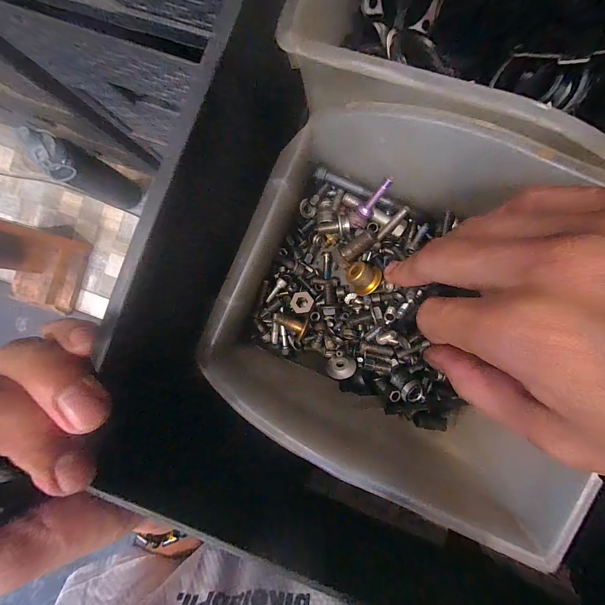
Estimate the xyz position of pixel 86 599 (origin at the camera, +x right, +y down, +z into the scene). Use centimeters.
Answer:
(-19.0, 26.2, 25.4)

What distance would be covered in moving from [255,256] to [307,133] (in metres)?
0.076

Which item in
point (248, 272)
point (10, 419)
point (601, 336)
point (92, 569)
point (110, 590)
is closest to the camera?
point (601, 336)

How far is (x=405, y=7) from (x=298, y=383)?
245 millimetres

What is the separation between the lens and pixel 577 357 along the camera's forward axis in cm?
8.1

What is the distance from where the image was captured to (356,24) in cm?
18.4

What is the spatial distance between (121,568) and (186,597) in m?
0.107

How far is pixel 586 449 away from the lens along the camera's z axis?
0.314ft

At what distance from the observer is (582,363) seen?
81 millimetres

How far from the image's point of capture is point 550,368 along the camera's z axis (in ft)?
0.283

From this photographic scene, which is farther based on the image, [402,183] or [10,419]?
[402,183]

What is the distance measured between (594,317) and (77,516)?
0.647ft

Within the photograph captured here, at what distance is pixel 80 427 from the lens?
0.104 m

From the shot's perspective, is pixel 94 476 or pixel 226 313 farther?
pixel 226 313

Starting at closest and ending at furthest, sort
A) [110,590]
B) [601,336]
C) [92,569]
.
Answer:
[601,336]
[110,590]
[92,569]

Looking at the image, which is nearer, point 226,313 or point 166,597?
point 226,313

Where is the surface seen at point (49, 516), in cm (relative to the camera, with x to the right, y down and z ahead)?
(-9.9, 8.4, 11.2)

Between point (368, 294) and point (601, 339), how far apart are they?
137 millimetres

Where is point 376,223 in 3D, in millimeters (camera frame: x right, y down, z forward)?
(53, -56, 204)

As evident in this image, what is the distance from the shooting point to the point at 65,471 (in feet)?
0.350

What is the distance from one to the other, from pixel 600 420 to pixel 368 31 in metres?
0.237

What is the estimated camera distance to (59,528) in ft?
0.375

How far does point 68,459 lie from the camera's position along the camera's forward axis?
0.108 meters
